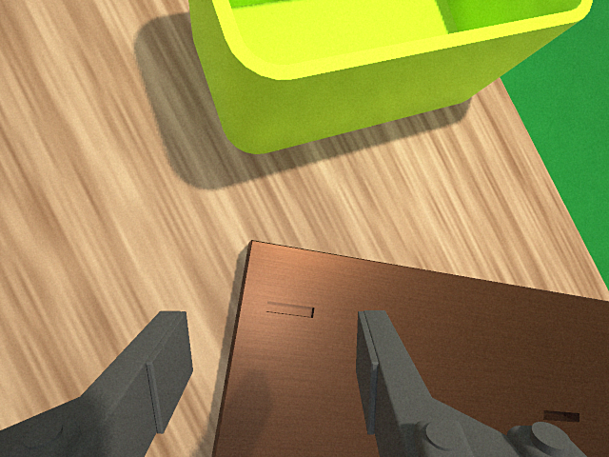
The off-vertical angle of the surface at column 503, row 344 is 90°.
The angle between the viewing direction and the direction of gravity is 15°.
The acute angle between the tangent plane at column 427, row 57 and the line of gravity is 0°.
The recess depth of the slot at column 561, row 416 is 9 mm.
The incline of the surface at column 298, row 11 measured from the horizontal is 0°.
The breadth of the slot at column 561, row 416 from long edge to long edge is 5 mm.
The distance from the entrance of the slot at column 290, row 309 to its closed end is 4 mm.
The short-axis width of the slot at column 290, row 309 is 5 mm.
